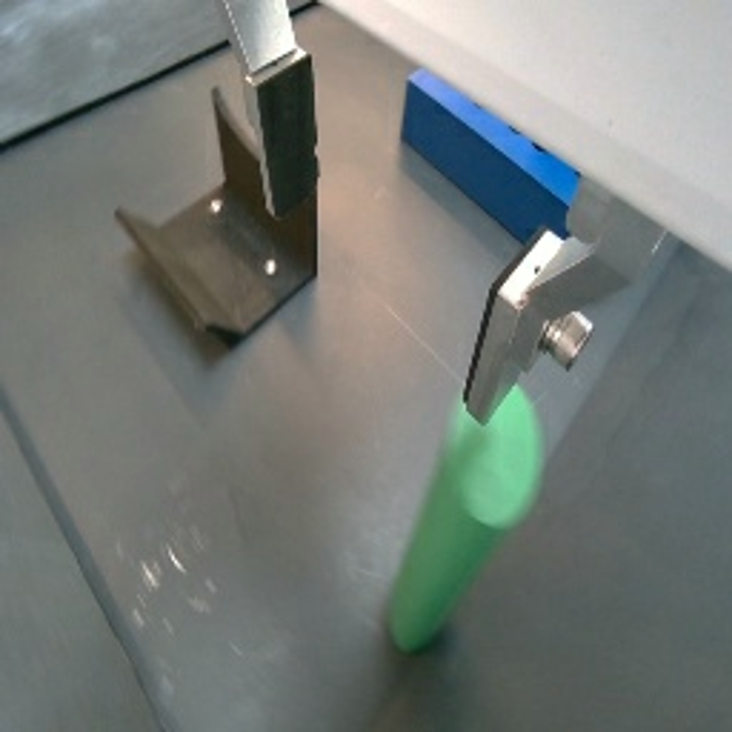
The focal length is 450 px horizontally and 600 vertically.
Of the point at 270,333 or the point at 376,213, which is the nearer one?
the point at 270,333

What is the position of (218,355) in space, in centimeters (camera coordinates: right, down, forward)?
(-10.5, -0.6, 33.6)

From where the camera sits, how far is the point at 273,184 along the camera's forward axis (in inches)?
6.26

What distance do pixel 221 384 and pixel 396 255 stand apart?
172 millimetres

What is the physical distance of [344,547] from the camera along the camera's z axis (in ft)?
0.916

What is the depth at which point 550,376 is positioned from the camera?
13.68 inches

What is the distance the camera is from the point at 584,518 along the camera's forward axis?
251 mm

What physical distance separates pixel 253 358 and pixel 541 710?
0.244 metres

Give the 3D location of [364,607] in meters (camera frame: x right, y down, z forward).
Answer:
(0.004, 0.108, 0.264)

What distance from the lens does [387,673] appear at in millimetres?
250

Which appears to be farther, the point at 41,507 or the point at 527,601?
the point at 41,507

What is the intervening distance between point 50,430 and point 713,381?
0.430 m

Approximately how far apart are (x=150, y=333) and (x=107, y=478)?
91 mm

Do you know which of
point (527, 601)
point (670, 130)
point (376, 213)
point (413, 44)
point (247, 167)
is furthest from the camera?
point (376, 213)

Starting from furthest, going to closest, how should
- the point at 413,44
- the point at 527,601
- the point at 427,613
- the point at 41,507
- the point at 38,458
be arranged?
the point at 38,458 > the point at 41,507 > the point at 527,601 > the point at 427,613 > the point at 413,44

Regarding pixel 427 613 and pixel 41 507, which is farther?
pixel 41 507

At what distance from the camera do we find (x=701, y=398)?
0.268m

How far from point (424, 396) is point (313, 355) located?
87mm

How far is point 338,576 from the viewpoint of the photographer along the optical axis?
271mm

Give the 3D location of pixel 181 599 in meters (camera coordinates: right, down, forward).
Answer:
(-0.103, 0.102, 0.259)

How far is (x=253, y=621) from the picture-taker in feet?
0.842

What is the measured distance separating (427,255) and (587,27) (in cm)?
33.3

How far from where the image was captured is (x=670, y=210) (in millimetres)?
66
